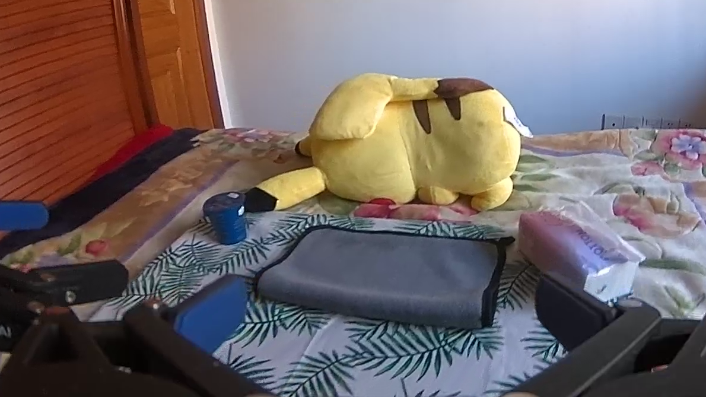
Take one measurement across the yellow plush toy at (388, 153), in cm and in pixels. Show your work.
True size ≈ 22.0 cm
Edge pixels: (388, 75), (388, 198)
Size in pixels = 198 − 75 = 123 px
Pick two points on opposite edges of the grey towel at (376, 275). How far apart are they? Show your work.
True size ≈ 29.3 cm
Edge pixels: (265, 269), (497, 283)
Size in pixels = √((497 − 265)² + (283 − 269)²) = 232 px
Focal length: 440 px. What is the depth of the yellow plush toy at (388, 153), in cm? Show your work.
Distance = focal length × true size / size in pixels = 440 × 22.0 / 123 = 78.7 cm
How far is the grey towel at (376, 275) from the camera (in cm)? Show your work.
Distance = focal length × true size / size in pixels = 440 × 29.3 / 232 = 55.6 cm
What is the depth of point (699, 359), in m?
0.059
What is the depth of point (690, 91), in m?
1.456
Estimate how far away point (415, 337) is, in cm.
45.3
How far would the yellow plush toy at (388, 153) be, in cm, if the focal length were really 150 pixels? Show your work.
Distance = focal length × true size / size in pixels = 150 × 22.0 / 123 = 26.8 cm
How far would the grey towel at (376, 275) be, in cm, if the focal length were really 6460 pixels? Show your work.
Distance = focal length × true size / size in pixels = 6460 × 29.3 / 232 = 815.9 cm
